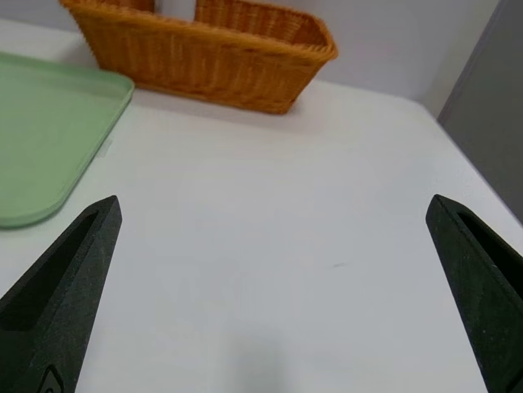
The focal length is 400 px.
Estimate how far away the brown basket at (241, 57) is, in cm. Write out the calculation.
Actual size: about 25.2 cm
Edge pixels: (78, 24), (320, 68)
Size in the image = sqrt((320 - 78)^2 + (68 - 24)^2) = 246 px
Distance = focal length * actual size / size in the image = 400 * 25.2 / 246 = 41.0 cm
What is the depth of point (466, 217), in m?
0.105
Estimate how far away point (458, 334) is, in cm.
26.0
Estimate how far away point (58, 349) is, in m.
0.077
